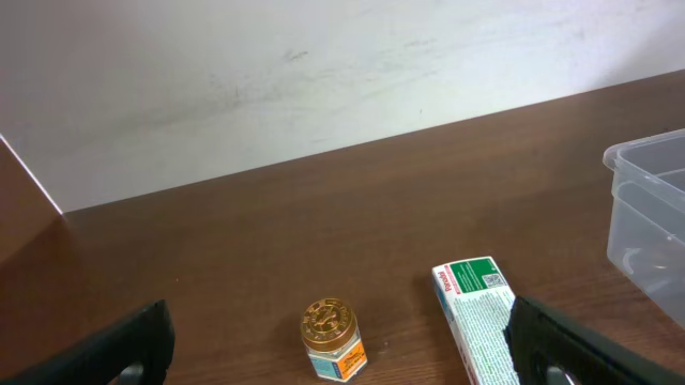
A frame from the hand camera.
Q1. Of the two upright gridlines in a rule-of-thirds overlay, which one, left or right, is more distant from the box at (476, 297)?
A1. left

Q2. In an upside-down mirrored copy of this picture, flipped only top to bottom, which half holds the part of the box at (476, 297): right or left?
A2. right

